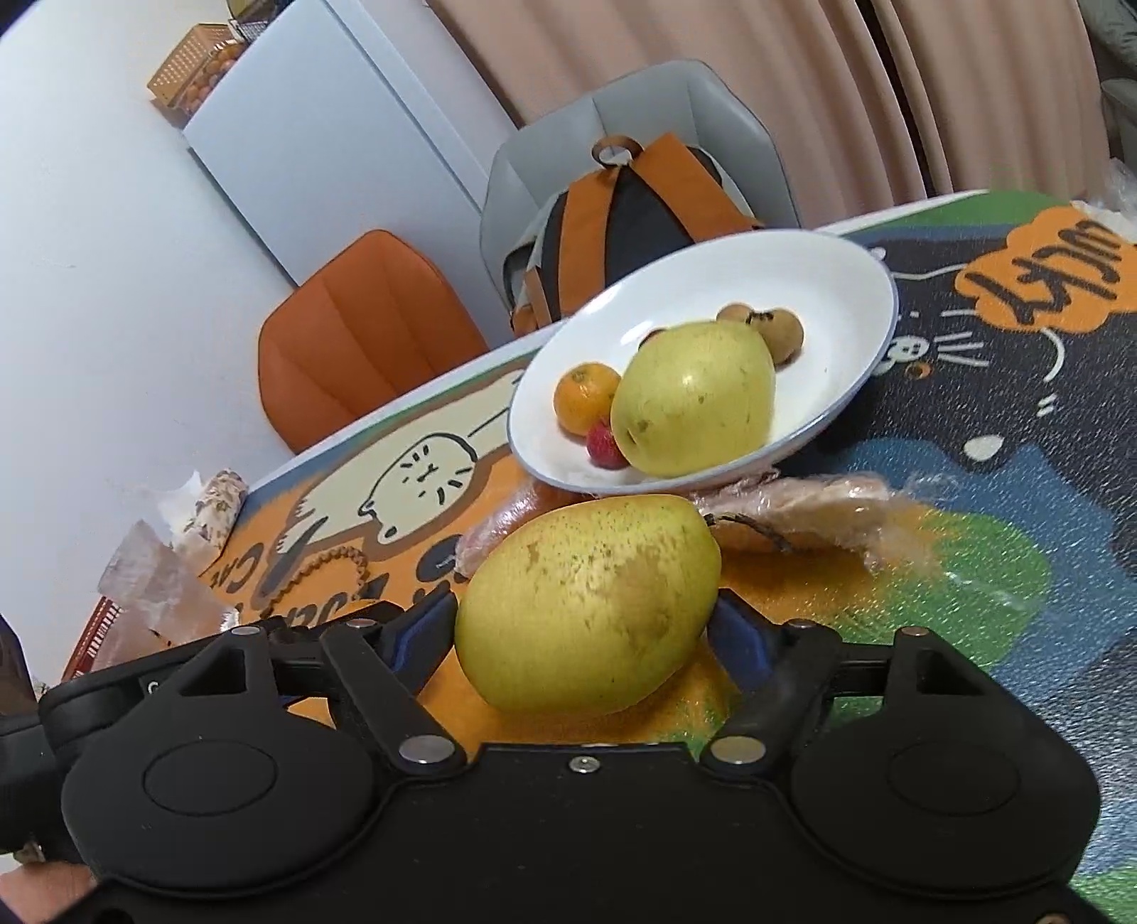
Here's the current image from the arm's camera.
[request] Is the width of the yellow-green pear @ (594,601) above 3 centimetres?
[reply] Yes.
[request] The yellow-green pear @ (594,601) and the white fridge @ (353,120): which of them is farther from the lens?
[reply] The white fridge is further.
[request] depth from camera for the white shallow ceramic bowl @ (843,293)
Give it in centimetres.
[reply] The camera is 23 centimetres from the white shallow ceramic bowl @ (843,293).
